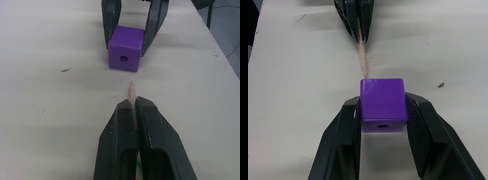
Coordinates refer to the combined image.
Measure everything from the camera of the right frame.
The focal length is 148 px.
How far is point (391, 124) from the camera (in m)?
0.088
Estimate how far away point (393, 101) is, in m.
0.085
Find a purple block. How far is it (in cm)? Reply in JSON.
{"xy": [382, 103], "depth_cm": 8.5}
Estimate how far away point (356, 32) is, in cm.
11.9
